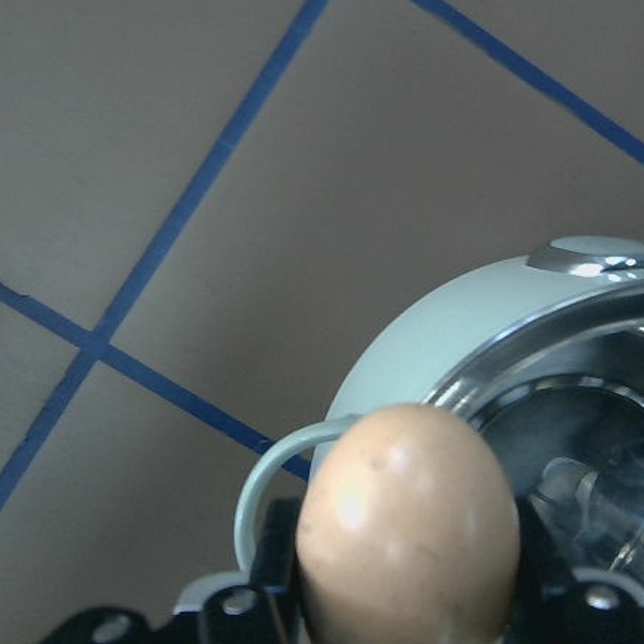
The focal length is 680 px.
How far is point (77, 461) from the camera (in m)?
0.351
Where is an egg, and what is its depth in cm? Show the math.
Position in the image: (408, 547)
Opposite edges: (298, 524), (517, 524)
Size in pixels = 517 - 298 = 219 px
True size ~ 4.3 cm
Distance = focal length * true size / size in pixels = 680 * 4.3 / 219 = 13.4 cm
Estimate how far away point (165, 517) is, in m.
0.357
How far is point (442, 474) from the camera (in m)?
0.131
